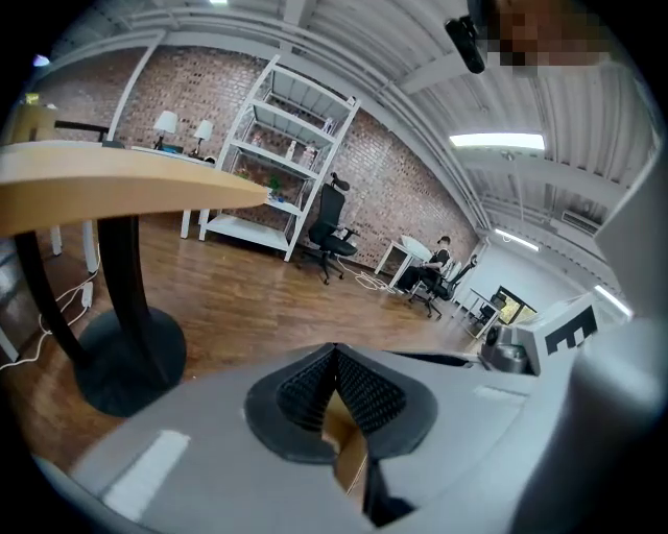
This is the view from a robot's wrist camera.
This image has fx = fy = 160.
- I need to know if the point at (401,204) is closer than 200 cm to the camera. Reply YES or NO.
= NO
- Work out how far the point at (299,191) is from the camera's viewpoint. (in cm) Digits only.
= 200.0
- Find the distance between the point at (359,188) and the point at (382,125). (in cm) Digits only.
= 107.2
